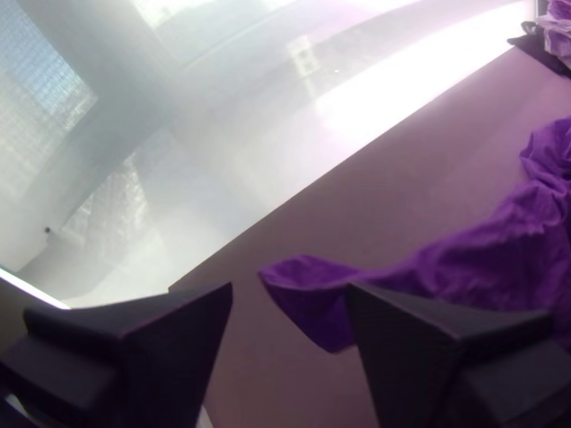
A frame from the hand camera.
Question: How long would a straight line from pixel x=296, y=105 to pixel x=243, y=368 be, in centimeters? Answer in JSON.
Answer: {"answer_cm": 41.8}

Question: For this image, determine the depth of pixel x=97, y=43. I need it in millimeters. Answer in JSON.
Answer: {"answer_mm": 256}

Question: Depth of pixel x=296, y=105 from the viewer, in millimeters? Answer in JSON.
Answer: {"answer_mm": 455}

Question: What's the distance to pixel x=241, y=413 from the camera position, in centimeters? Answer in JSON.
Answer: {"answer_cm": 26.4}

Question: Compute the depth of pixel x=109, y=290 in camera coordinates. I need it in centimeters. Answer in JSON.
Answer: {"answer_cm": 53.1}

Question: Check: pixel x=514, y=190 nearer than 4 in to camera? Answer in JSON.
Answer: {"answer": false}

